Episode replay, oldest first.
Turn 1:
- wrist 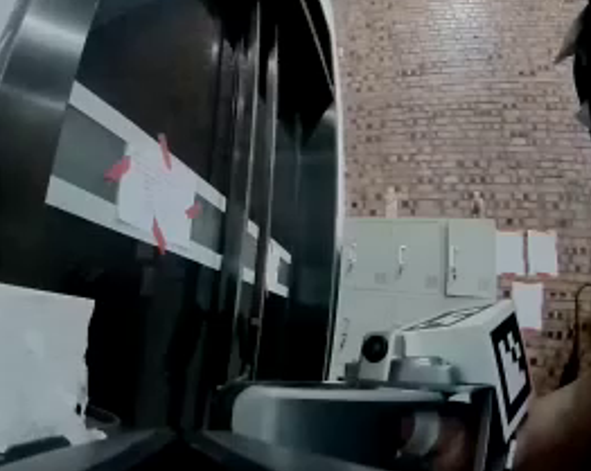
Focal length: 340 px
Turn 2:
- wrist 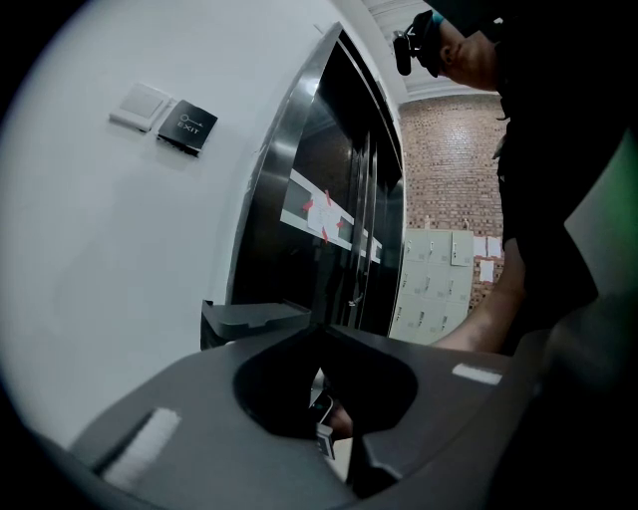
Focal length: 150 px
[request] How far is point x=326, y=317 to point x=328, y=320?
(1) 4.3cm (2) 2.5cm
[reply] 2
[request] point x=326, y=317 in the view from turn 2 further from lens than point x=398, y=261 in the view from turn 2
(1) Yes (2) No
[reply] 2
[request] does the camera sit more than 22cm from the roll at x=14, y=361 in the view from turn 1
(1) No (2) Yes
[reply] 1
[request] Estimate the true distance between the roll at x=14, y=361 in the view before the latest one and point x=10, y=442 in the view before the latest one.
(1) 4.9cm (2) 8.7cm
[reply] 1
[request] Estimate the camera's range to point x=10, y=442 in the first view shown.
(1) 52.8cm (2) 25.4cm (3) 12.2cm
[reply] 3
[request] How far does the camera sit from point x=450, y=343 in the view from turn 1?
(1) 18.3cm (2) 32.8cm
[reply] 1
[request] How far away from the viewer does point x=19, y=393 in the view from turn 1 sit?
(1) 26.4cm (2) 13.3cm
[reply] 2
